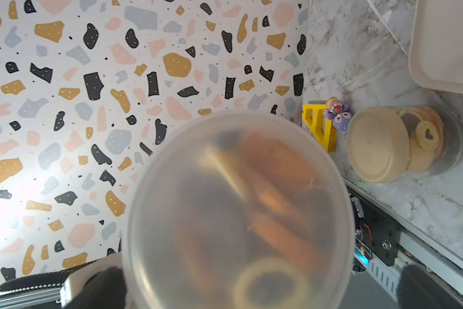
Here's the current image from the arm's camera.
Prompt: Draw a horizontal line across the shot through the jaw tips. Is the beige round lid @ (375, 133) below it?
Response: No.

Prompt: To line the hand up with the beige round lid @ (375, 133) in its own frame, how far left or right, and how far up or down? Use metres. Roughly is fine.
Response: Move the gripper 0.12 m right and 0.06 m down.

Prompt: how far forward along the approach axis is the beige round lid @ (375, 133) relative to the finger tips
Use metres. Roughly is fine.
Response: Around 0.21 m forward.

